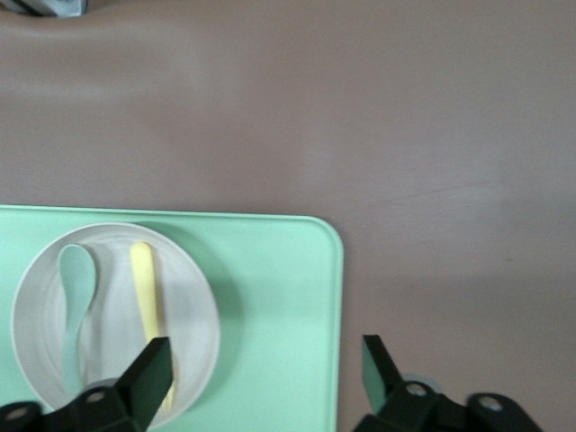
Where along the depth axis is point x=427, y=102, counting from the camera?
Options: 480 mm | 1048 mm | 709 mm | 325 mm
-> 325 mm
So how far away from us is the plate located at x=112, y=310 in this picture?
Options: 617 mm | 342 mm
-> 342 mm
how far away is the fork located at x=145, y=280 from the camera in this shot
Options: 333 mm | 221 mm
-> 333 mm
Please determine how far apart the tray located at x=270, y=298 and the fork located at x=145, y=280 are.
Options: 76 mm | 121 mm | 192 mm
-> 121 mm
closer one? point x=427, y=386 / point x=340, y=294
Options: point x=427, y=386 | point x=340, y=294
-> point x=427, y=386
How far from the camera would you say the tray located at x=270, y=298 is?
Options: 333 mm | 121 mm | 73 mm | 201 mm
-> 333 mm
